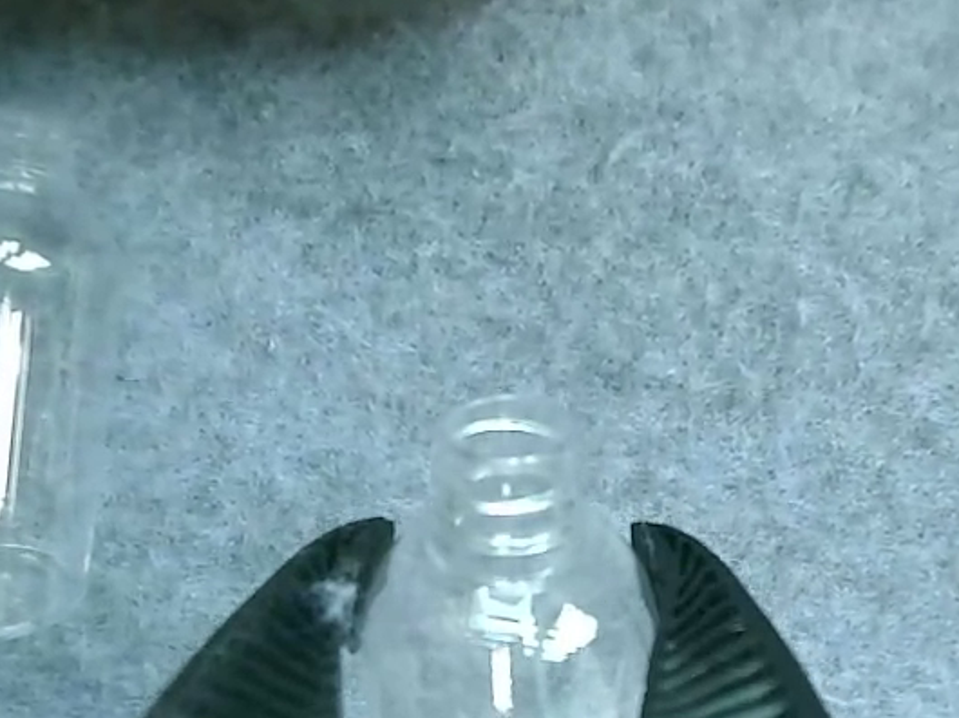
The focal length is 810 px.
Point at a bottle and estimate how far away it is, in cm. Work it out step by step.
Location: (20, 315)
Opposite edges: (23, 111), (23, 633)
Span in the image = 633 - 111 = 522 px
True span ≈ 13.3 cm
Depth = focal length * true span / span in the image = 810 * 13.3 / 522 = 20.6 cm
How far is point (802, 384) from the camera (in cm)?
20.1
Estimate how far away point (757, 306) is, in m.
0.195
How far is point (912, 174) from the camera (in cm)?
18.8
